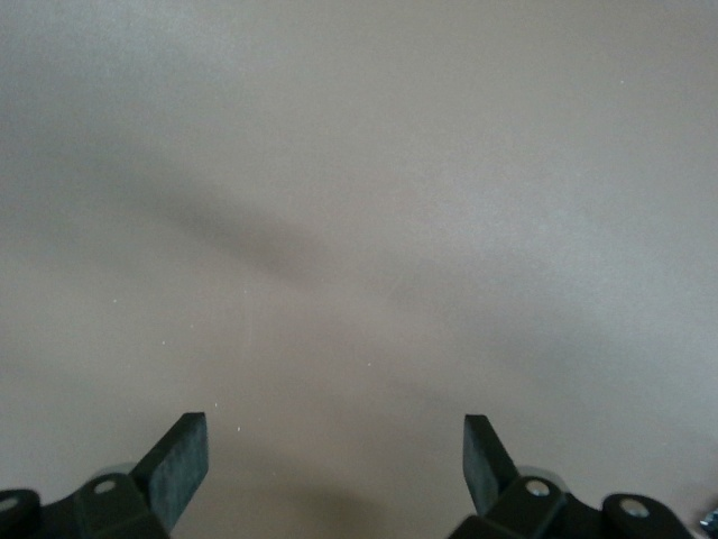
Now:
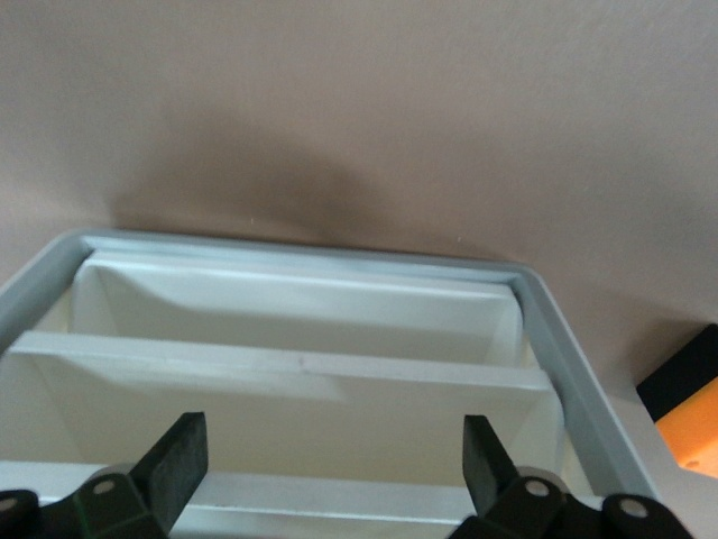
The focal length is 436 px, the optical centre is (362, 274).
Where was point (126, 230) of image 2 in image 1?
out of view
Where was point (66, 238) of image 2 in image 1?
out of view
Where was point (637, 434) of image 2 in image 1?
out of view
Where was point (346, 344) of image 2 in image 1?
out of view
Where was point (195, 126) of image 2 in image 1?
out of view
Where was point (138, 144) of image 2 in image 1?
out of view
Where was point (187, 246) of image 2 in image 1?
out of view
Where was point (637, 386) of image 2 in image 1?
out of view
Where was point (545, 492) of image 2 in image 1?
on the gripper
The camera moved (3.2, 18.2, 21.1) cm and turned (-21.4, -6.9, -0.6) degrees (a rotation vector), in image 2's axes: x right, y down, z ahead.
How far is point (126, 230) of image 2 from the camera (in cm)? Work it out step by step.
Match in image 1: out of view, so can't triangulate
Depth ≈ 26.9 cm
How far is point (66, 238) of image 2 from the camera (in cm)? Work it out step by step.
Match in image 1: out of view, so can't triangulate
Depth ≈ 24.8 cm
